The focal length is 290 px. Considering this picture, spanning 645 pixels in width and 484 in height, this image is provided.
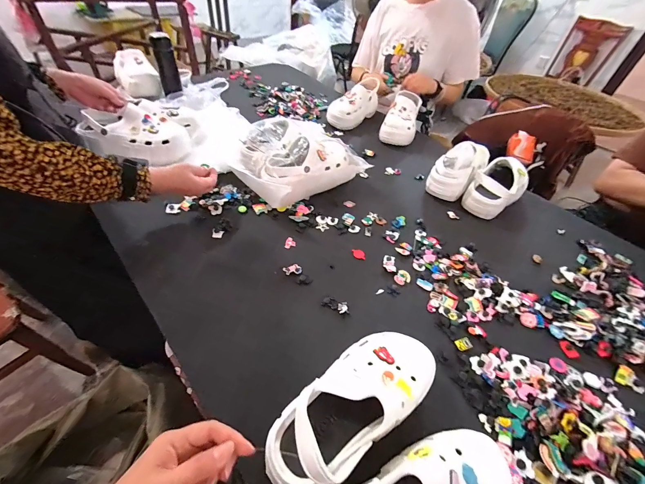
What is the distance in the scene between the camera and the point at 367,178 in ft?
2.70

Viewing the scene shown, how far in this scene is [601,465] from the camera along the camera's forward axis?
37.7 cm

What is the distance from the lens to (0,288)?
2.978 ft

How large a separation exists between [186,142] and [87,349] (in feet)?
3.05

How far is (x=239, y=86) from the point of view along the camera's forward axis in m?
1.16

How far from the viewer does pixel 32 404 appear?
101.6 centimetres

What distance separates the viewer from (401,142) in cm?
93.2

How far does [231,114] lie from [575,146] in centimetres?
151.8

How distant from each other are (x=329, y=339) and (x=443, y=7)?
1.26 m

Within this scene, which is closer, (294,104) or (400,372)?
(400,372)

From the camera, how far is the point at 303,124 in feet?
2.46

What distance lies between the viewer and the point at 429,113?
4.238 feet

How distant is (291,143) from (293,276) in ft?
1.09

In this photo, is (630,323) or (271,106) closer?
(630,323)

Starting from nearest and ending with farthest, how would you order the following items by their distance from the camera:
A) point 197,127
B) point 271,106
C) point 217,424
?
point 217,424 → point 197,127 → point 271,106

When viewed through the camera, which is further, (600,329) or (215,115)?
(215,115)

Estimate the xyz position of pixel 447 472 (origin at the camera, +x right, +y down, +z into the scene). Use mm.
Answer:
(127, 234, 293)

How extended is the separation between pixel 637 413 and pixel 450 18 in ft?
4.19

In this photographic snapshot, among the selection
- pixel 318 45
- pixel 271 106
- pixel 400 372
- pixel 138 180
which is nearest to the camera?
pixel 400 372

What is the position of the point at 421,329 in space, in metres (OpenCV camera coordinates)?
(0.173, 0.153, 0.503)

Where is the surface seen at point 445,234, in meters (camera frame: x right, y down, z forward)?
(0.292, -0.018, 0.688)

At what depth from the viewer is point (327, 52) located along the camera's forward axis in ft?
6.70

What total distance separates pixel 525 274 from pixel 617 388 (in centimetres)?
23.7
